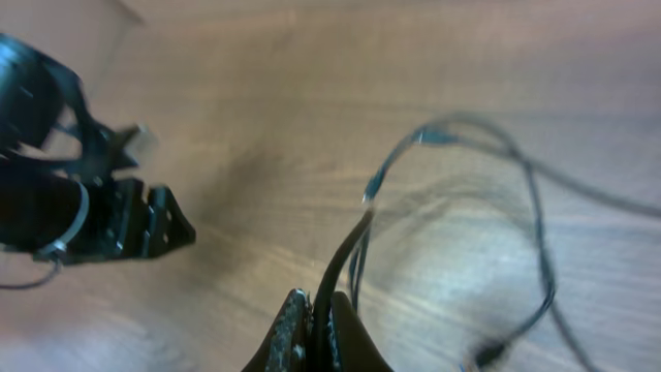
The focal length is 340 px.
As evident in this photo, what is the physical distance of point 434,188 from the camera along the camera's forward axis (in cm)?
34.9

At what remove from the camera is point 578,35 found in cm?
33.5

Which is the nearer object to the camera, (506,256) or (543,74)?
(506,256)

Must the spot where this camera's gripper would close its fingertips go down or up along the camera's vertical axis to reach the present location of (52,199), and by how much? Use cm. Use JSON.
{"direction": "up", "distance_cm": 2.4}

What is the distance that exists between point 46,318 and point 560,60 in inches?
32.43

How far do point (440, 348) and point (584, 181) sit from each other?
196 mm

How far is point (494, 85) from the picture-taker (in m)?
0.36

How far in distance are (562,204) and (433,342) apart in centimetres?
17.0

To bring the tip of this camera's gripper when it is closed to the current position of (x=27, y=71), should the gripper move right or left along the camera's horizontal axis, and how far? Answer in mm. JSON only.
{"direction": "left", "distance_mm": 189}

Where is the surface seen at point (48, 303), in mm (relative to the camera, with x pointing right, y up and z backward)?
(-483, -205, -573)

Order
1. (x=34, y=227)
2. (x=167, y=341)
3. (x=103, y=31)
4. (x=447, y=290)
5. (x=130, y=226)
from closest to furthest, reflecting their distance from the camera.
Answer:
(x=34, y=227) < (x=130, y=226) < (x=447, y=290) < (x=167, y=341) < (x=103, y=31)

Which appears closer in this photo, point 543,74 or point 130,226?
point 130,226

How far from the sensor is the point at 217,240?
0.45 m

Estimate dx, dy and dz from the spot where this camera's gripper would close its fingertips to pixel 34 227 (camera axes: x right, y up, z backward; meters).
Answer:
(-0.204, 0.005, -0.136)

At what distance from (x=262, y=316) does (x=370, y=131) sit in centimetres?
25.2

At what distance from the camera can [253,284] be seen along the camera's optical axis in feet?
1.33

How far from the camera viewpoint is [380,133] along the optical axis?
397 mm

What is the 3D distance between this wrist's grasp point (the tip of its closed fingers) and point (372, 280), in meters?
0.26

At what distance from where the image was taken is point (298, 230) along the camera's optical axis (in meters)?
0.40

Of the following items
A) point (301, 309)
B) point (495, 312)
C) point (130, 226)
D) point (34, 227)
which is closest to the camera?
point (301, 309)

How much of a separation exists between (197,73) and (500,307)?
576 millimetres

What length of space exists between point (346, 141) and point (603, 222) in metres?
0.26

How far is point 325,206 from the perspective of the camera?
0.40m

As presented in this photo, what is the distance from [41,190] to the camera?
23.5 cm

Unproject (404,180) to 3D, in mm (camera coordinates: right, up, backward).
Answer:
(84, 5, -366)

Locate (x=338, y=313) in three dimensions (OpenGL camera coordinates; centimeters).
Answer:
(0.2, -3.0, -7.7)
